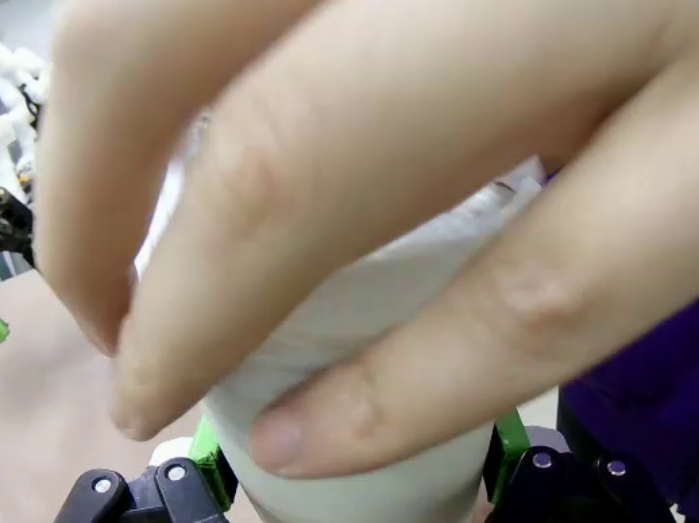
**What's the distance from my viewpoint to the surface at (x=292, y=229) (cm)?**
4.7 cm

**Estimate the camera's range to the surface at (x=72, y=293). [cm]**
6.7 cm

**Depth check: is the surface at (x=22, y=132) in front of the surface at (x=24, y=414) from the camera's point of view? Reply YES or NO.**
NO

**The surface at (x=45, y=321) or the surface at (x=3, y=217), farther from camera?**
the surface at (x=45, y=321)

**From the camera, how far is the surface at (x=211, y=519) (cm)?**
8.0 cm

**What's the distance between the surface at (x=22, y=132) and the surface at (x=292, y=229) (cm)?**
284.2 cm

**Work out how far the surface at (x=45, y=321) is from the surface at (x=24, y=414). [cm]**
19.1 cm

